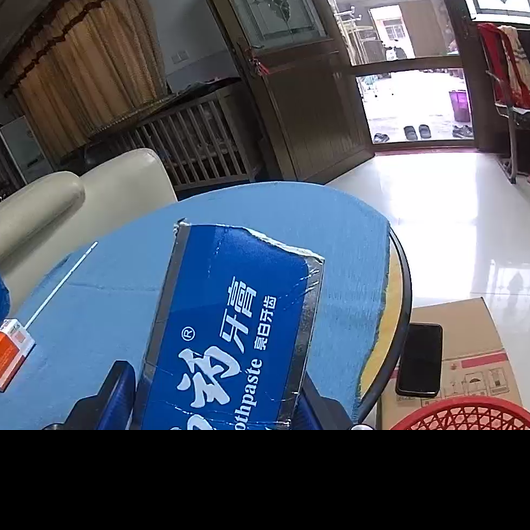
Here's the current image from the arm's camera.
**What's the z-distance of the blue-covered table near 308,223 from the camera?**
roughly 0.608 m

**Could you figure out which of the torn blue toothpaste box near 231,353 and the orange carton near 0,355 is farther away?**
the orange carton

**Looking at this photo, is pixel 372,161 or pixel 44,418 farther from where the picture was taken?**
pixel 372,161

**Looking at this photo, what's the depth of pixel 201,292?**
roughly 0.102 m

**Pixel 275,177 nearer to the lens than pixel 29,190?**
no

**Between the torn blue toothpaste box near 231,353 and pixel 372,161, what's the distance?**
roughly 2.669 m

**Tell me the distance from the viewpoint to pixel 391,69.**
roughly 2.331 m

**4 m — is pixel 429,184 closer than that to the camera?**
yes

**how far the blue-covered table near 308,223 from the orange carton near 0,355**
roughly 0.611 m

